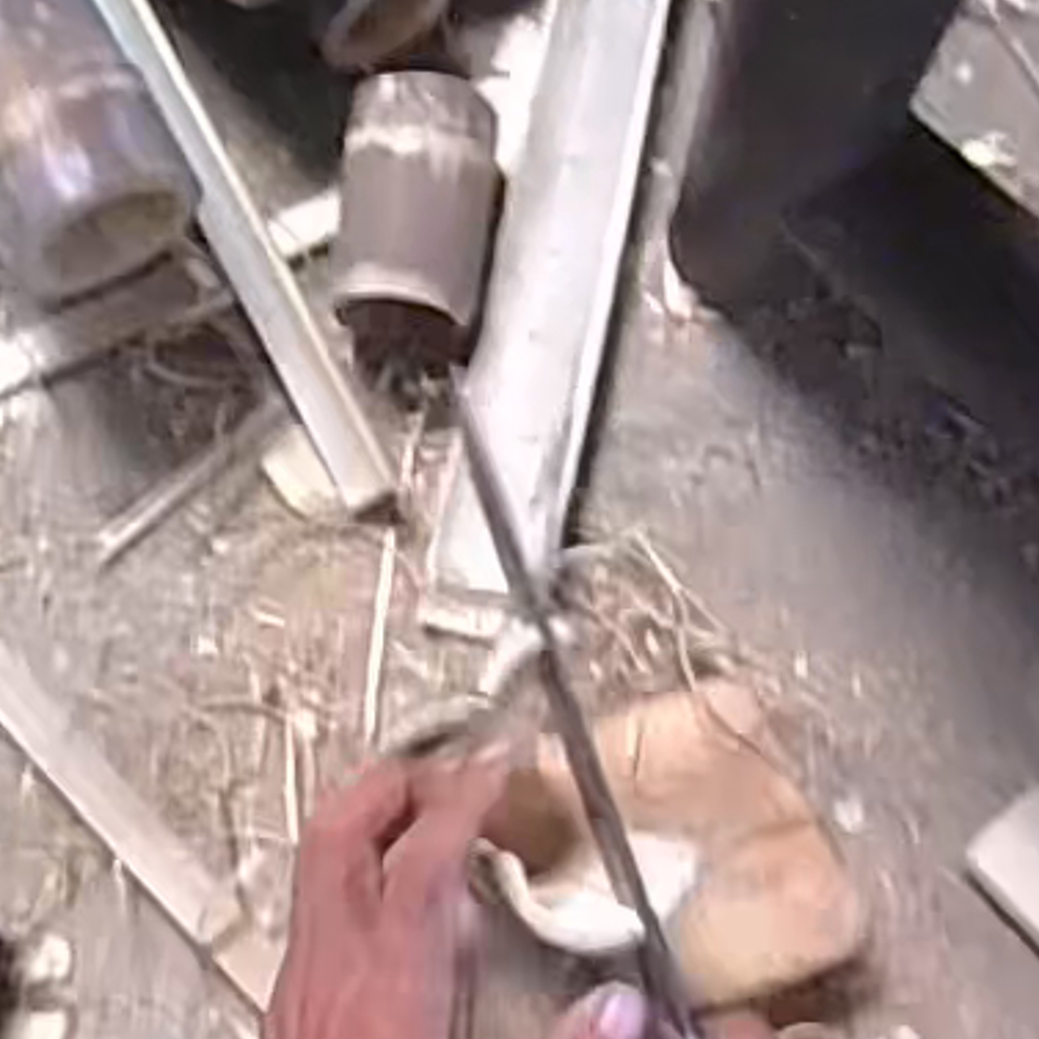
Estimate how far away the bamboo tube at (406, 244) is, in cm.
66.6
